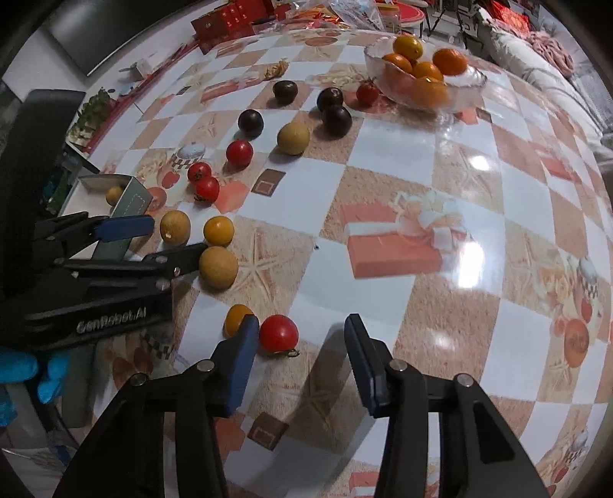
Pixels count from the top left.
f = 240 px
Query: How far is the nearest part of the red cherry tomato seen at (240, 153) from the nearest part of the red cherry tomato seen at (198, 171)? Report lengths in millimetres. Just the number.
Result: 17
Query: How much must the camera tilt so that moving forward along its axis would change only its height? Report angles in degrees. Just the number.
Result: 23
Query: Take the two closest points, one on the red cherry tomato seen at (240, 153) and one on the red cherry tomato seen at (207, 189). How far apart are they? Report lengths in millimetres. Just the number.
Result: 19
